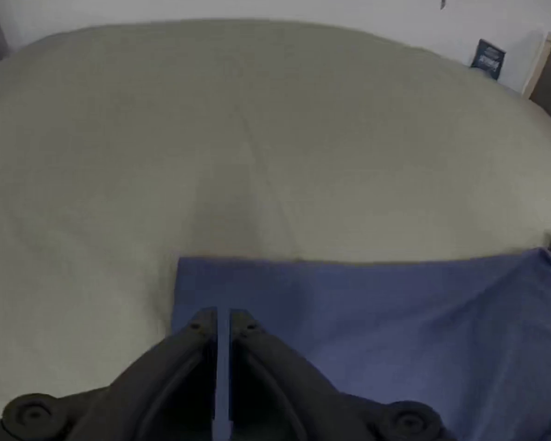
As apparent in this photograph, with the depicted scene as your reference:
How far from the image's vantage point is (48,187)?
0.184 m

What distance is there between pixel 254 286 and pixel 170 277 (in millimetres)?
56

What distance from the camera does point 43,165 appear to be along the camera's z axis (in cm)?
19.9

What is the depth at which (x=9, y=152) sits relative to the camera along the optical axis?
0.202 meters

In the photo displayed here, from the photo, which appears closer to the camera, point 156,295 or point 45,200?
point 156,295

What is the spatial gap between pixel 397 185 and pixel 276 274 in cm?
15.3

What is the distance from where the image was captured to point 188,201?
0.651 ft

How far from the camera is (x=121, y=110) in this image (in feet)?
0.859

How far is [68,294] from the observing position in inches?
5.51

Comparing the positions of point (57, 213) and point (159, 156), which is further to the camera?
point (159, 156)

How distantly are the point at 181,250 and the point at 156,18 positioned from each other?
798 millimetres

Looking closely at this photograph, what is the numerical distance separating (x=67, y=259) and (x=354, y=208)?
232 mm

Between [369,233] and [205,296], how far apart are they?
13.3cm

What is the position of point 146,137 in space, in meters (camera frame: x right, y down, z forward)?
(-0.130, -0.085, 0.237)

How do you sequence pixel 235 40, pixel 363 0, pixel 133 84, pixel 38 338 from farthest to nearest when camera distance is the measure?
1. pixel 363 0
2. pixel 235 40
3. pixel 133 84
4. pixel 38 338

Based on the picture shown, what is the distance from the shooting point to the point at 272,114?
28.2cm

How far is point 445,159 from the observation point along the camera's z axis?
284 millimetres

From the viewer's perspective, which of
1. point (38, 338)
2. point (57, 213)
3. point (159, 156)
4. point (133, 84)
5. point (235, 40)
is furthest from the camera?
point (235, 40)

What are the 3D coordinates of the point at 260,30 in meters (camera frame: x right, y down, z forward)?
(-0.017, -0.441, 0.509)

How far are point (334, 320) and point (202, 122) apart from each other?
8.93 inches

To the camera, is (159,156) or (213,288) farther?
(159,156)

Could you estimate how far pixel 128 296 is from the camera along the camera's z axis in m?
0.149

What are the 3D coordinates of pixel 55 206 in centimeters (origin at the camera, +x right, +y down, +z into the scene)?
(-19.1, -0.9, 17.5)
